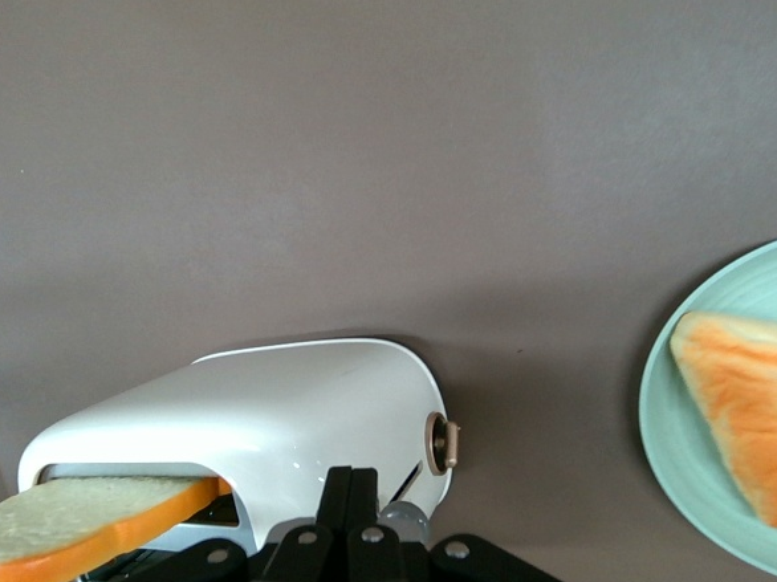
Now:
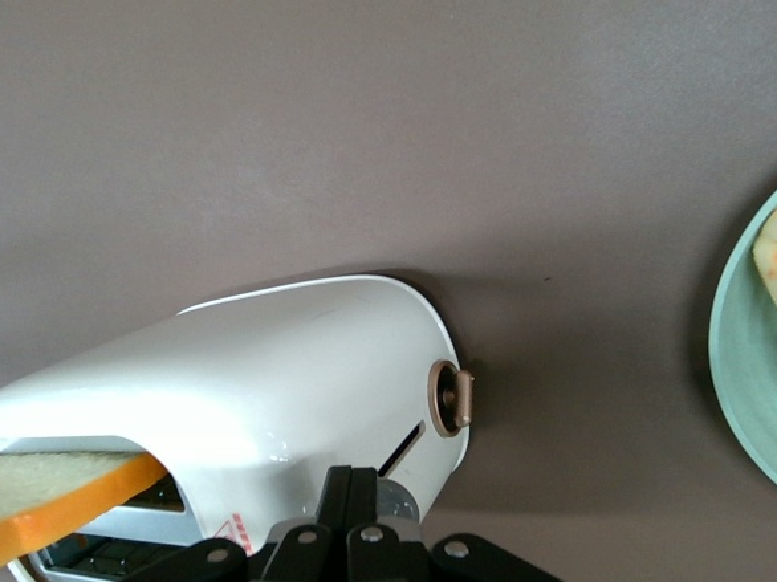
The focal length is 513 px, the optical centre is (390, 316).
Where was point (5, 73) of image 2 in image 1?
[55, 139]
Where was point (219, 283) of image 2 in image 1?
[237, 335]
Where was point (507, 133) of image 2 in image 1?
[493, 237]
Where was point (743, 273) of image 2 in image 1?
[663, 357]
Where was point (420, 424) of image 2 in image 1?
[419, 464]
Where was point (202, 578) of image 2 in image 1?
on the gripper
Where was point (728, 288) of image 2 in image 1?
[653, 367]
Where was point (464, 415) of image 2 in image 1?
[452, 458]
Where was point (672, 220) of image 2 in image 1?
[614, 313]
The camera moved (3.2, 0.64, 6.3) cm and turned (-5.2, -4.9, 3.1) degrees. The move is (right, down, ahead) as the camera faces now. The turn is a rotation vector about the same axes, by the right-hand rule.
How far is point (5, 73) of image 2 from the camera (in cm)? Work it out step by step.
In image 1: (55, 139)
Lens distortion: small
Corrected for the turn = (55, 139) rotated by (5.2, 4.9, -3.1) degrees = (95, 113)
Disparity in x = 95 - 5 = 90 px
Pixels from centre = 95 - 390 = -295 px
Depth = (focal length * move right - pixels from centre * move ahead) / disparity = (513 * 3.2 - (-295) * 6.3) / 90 = (1641.6 - (-1858.5)) / 90 = 3500.1 / 90 = 38.9 cm
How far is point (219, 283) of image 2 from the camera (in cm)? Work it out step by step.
In image 1: (237, 335)
Lens distortion: small
Corrected for the turn = (237, 335) rotated by (5.2, 4.9, -3.1) degrees = (284, 295)
Disparity in x = 284 - 219 = 65 px
Pixels from centre = 284 - 390 = -106 px
Depth = (focal length * move right - pixels from centre * move ahead) / disparity = (513 * 3.2 - (-106) * 6.3) / 65 = (1641.6 - (-667.8)) / 65 = 2309.4 / 65 = 35.5 cm
